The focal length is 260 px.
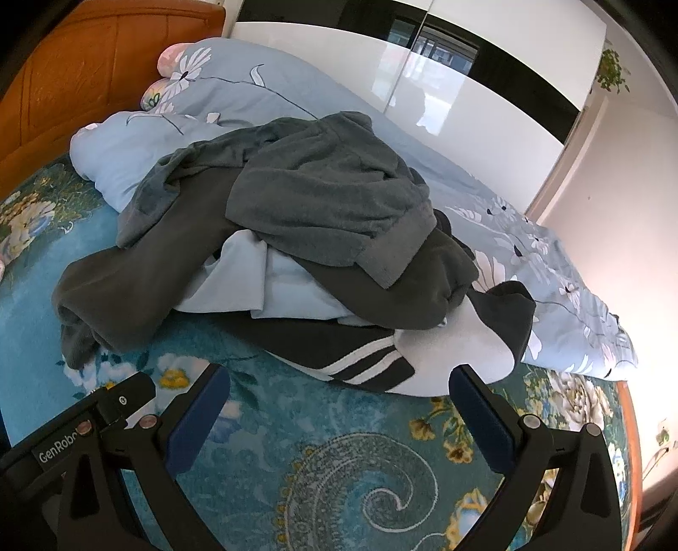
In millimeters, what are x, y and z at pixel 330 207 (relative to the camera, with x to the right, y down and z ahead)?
(-7, -79, 241)

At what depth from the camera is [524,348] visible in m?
0.25

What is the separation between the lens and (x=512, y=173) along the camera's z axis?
1.16m

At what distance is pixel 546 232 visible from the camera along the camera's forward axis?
3.010 ft

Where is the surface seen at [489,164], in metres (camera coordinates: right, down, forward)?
(0.859, -0.713, 1.171)

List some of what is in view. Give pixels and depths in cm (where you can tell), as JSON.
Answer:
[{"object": "orange wooden headboard", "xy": [85, 84]}, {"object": "glossy white-and-black wardrobe", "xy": [466, 84], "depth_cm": 92.6}, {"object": "pale blue garment", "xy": [262, 283], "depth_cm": 23.3}, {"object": "light blue flowered duvet", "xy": [262, 97], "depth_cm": 54.4}, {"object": "teal flowered blanket", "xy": [339, 466], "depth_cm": 18.5}, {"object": "dark grey-brown sweatshirt", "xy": [126, 296], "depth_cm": 18.8}]

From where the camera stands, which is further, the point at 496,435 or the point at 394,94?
the point at 394,94

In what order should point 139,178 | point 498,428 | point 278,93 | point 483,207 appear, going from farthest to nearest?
point 483,207 → point 278,93 → point 139,178 → point 498,428

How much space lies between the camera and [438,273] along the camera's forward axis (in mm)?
225

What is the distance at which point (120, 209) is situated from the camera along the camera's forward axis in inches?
12.29

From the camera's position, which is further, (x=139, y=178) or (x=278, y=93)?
(x=278, y=93)

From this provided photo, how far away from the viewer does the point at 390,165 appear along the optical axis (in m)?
0.29

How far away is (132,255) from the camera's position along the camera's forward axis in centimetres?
22.1

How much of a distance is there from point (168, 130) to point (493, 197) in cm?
113.4

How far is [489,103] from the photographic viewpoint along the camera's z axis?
95.4 centimetres

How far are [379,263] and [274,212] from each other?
11.9cm

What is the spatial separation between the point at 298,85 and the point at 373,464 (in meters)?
0.84

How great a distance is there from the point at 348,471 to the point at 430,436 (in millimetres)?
93
